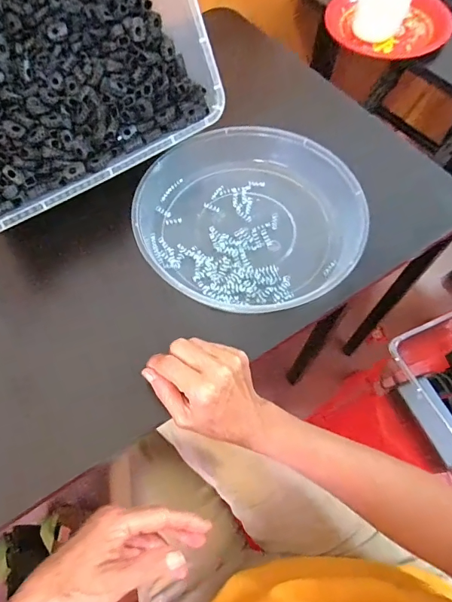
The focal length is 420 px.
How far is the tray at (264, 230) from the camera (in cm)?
45.6
